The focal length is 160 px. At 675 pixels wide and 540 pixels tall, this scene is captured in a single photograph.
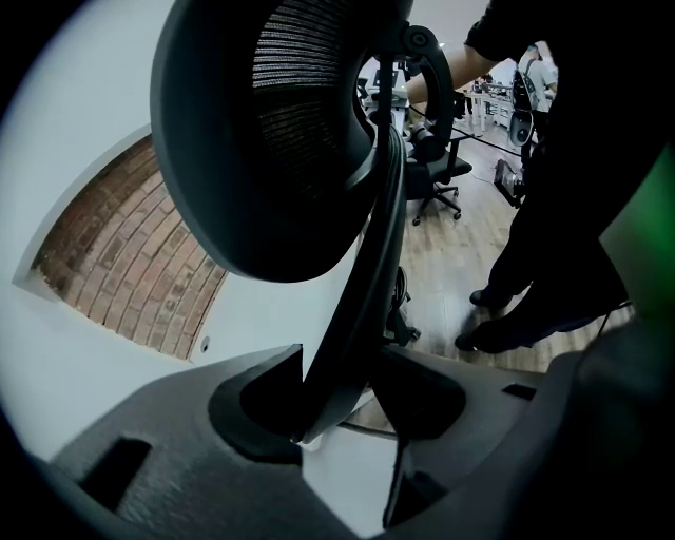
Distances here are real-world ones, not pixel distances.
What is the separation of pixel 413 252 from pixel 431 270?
21.3 centimetres

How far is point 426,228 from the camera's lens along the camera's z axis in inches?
50.99

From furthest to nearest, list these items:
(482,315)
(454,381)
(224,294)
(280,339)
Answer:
(482,315) > (224,294) > (280,339) > (454,381)

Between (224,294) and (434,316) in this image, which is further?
(434,316)

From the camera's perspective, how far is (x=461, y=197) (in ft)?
4.43

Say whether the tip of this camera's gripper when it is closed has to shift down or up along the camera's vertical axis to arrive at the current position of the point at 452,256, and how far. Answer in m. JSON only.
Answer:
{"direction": "up", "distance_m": 0.132}

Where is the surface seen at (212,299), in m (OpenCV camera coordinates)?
(-0.567, 0.145, 0.603)

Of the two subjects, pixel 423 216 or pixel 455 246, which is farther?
pixel 423 216

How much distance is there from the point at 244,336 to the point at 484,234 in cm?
172.2

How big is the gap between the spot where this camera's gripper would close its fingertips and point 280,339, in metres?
0.35

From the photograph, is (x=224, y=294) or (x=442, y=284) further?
(x=442, y=284)

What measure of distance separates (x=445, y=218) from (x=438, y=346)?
44.00 inches

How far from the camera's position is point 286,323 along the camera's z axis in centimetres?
41.2

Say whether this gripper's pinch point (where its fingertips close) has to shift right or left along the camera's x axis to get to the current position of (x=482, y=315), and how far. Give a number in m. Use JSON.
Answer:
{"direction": "right", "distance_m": 0.892}

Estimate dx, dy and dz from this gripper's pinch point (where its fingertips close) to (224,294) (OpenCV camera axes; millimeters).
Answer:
(-491, 64, 476)

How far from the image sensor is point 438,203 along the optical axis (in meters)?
1.41

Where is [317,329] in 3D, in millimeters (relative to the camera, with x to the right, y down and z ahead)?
(-50, 154, 374)

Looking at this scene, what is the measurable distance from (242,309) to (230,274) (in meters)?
0.24

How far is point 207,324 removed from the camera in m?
0.53

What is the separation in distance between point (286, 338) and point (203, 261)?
54.8 centimetres

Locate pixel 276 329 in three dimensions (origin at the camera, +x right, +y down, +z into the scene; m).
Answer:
(-0.171, 0.175, 0.411)

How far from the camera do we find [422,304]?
3.118 feet

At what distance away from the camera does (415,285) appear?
41.14 inches

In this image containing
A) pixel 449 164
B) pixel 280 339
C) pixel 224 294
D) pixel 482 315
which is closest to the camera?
pixel 280 339

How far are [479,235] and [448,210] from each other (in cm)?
39.7

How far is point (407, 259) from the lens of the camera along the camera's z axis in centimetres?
118.7

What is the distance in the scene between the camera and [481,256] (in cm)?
96.5
